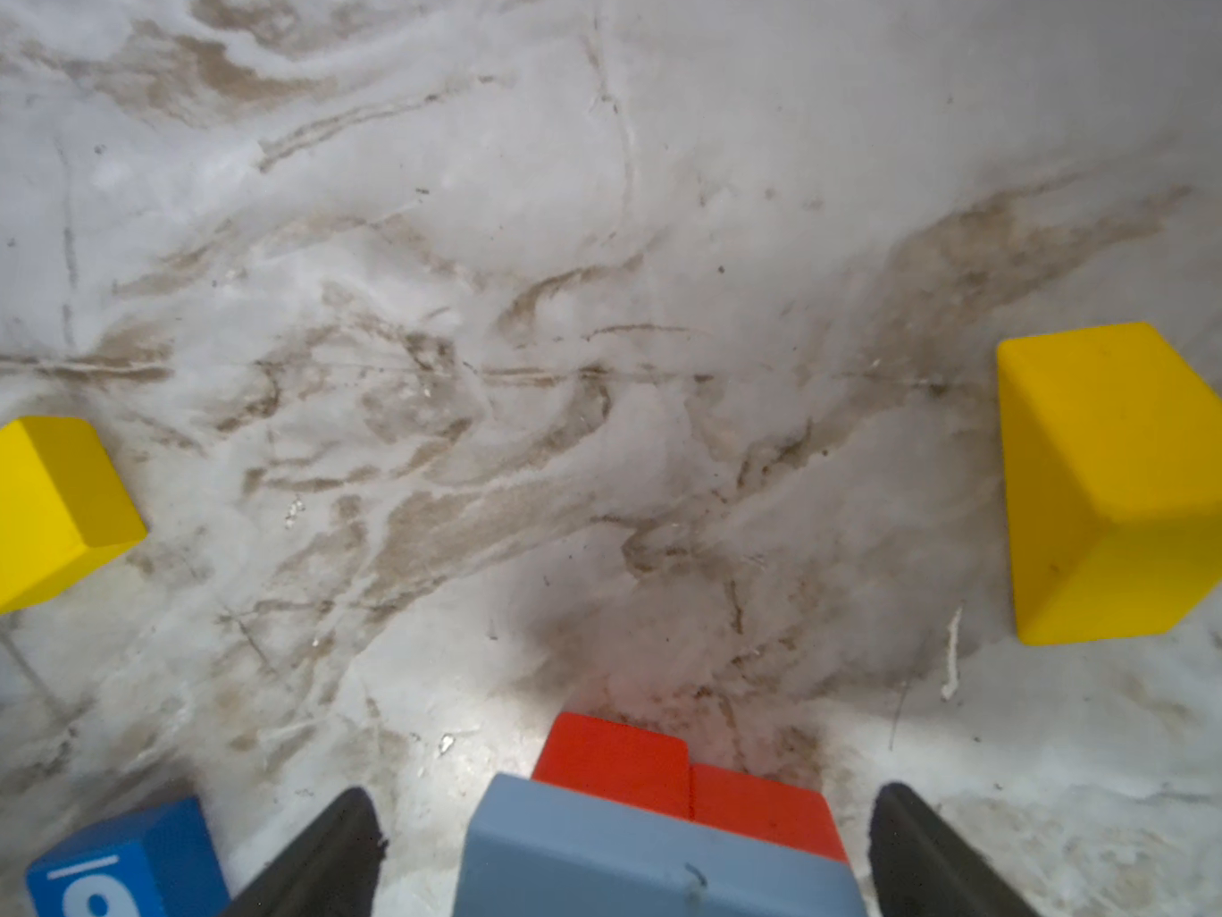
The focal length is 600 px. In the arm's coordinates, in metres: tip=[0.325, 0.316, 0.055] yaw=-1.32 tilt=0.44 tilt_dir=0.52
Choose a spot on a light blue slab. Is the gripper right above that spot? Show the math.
Light blue slab: pixel (654, 901)
Going straight down, the gripper lands at: (620, 819)
Offset right in the picture ≈ 0.006 m
Offset up in the picture ≈ -0.007 m
Picture right, in the arm's axes = (cos(yaw), sin(yaw)) = (cos(-1.32), sin(-1.32)) = (0.248, -0.969)
Picture up, in the arm's axes = (-sin(yaw), cos(yaw)) = (0.969, 0.248)
Move = offset right × picture right + offset up × picture up = 0.006 × (0.248, -0.969) + (-0.007) × (0.969, 0.248) = (-0.005, -0.008) m
Goal = tip + move = (0.325, 0.316) + (-0.005, -0.008) = (0.320, 0.308) m
Length of the move = √((-0.005)² + (-0.008)²) = 0.009 m
Lined up (within 0.02 m)? 0.009 < 0.02, so yes
